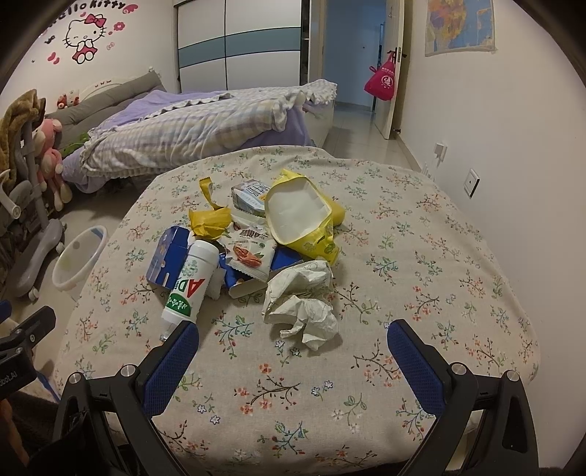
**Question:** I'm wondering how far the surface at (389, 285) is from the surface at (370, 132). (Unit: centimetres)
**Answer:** Around 235.6 centimetres.

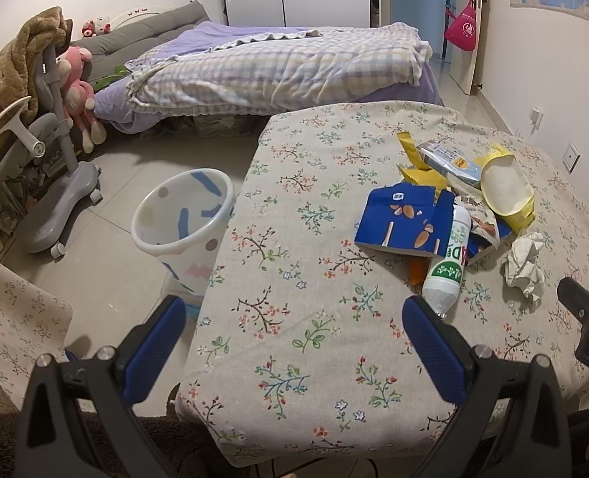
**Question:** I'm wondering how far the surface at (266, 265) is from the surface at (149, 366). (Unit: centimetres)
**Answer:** Around 20.4 centimetres.

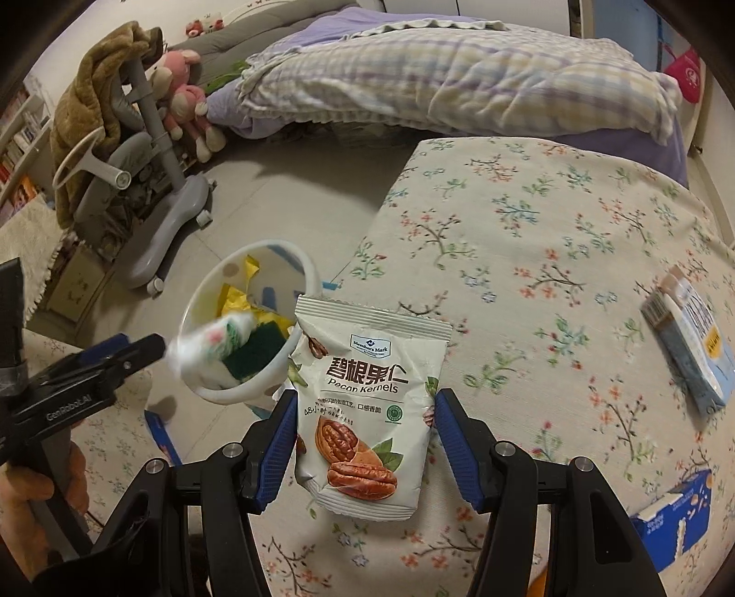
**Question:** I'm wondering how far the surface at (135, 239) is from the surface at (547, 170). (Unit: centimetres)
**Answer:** Around 137.8 centimetres.

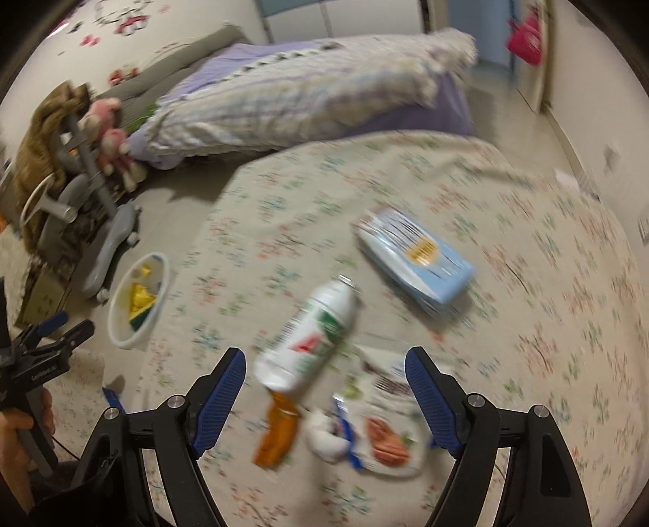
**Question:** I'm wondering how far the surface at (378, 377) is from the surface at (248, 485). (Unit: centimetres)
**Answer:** Around 15.9 centimetres.

